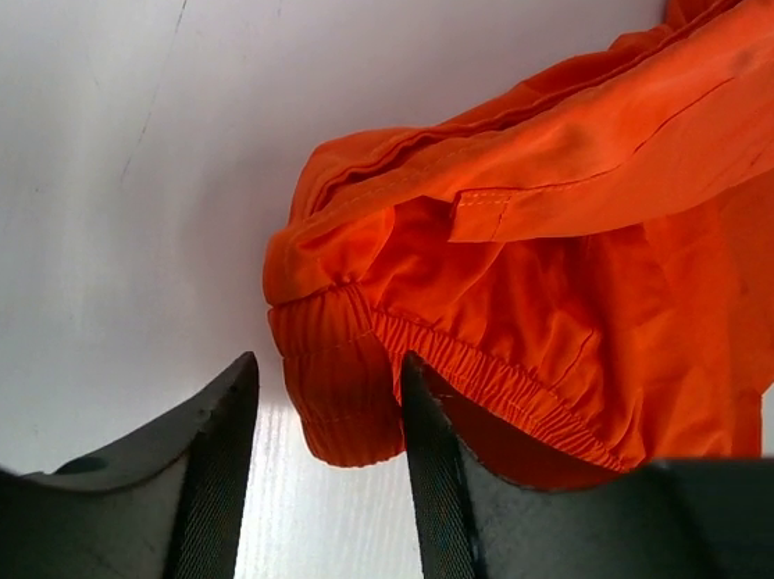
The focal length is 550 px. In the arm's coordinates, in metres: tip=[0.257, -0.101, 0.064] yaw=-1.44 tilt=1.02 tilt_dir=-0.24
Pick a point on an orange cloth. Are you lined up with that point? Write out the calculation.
Orange cloth: at (630, 171)
Where the gripper would land if it went straight down: (320, 361)
Offset right in the image ≈ 0.107 m
Offset up in the image ≈ 0.061 m
Image right, in the arm's axes = (cos(yaw), sin(yaw)) = (cos(-1.44), sin(-1.44)) = (0.130, -0.991)
Image up, in the arm's axes = (-sin(yaw), cos(yaw)) = (0.991, 0.130)
Move = offset right × image right + offset up × image up = 0.107 × (0.130, -0.991) + 0.061 × (0.991, 0.130) = (0.074, -0.098) m
Goal = tip + move = (0.257, -0.101) + (0.074, -0.098) = (0.331, -0.199) m
Length of the move = √(0.074² + (-0.098)²) = 0.123 m
Lined up (within 0.02 m)? 0.123 ≥ 0.02, so no
